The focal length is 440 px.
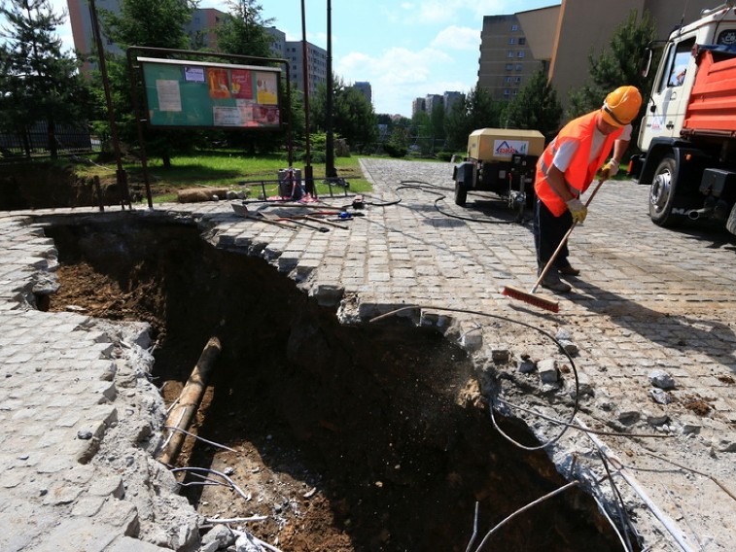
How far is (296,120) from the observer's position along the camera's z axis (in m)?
23.7

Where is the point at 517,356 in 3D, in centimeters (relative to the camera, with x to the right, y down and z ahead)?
(113, 60, 330)

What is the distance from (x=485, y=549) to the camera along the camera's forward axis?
2.92 meters

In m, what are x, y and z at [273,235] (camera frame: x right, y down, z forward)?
(-1.36, -0.59, 6.50)

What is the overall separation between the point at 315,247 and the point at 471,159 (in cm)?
467

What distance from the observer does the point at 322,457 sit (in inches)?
180

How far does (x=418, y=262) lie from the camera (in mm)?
5412

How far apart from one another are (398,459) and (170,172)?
13465 mm

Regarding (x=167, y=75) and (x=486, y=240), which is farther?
(x=167, y=75)

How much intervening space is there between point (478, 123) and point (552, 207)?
33.9 meters

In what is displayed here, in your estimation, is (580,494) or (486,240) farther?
(486,240)

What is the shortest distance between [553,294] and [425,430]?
198 cm

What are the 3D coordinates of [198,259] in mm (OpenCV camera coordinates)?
(-2703, -257, 7209)

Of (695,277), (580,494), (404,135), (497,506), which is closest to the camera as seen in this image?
(580,494)

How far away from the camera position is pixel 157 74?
7.85 metres

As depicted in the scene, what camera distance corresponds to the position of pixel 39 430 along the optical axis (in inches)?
122

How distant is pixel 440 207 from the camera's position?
921 centimetres

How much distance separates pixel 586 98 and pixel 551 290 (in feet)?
59.8

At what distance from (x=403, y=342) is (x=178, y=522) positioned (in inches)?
85.4

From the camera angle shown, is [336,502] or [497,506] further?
[336,502]

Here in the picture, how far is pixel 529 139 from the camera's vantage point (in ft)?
27.6

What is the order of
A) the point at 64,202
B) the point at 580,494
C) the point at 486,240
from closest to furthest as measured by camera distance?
1. the point at 580,494
2. the point at 486,240
3. the point at 64,202

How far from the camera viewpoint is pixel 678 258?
595 centimetres
